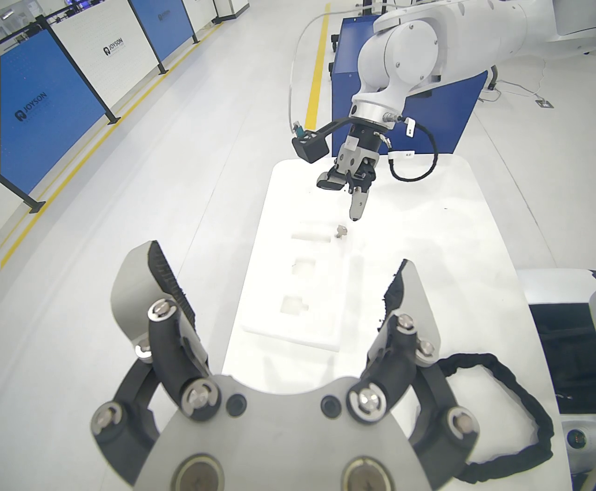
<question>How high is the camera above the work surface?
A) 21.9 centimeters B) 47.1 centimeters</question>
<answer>B</answer>
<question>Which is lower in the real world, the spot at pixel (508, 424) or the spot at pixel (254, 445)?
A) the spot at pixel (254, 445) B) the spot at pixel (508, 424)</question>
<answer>B</answer>
